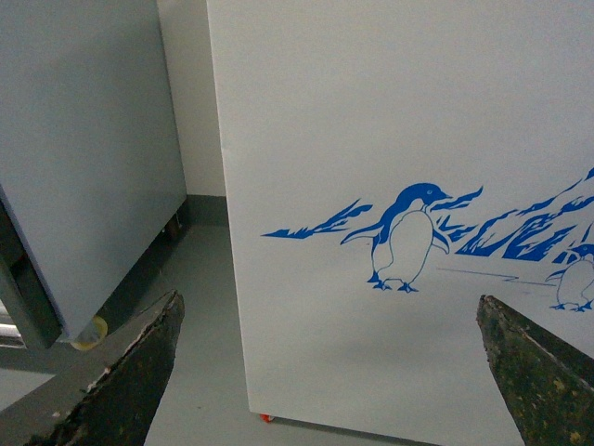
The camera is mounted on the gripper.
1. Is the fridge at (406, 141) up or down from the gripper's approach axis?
down
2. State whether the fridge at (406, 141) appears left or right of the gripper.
right
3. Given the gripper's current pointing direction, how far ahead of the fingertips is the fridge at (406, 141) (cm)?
23.7
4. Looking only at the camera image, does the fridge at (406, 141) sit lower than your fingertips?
no
